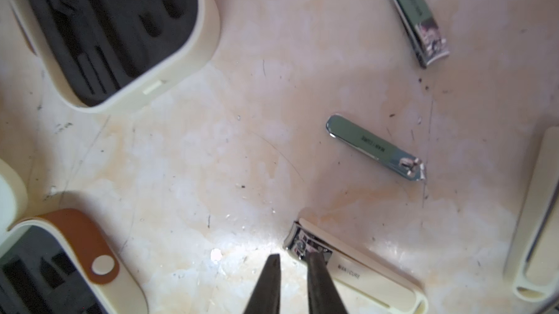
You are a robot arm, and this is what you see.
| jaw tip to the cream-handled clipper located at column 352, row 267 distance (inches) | 2.1 |
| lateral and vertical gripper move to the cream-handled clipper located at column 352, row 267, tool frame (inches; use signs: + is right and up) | (1.5, -1.1) |
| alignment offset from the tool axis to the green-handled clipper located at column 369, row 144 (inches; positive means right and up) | (1.7, 1.6) |
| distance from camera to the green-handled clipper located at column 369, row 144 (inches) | 4.6 |
